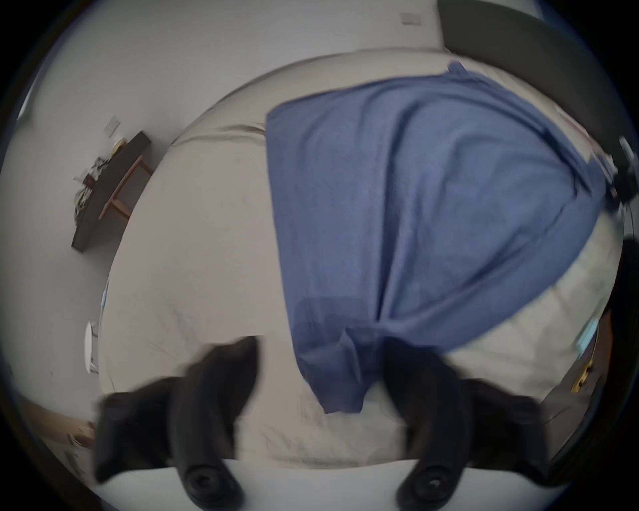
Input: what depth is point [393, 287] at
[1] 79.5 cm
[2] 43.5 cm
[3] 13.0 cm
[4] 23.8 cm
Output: [3]
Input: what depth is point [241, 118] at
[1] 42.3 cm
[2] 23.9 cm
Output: [1]
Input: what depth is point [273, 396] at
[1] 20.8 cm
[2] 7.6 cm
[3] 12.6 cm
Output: [3]
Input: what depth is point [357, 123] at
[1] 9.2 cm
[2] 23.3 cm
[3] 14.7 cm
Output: [2]
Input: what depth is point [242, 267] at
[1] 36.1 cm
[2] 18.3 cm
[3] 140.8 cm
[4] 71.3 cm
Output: [2]
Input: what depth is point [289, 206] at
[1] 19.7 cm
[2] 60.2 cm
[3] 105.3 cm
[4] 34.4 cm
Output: [1]
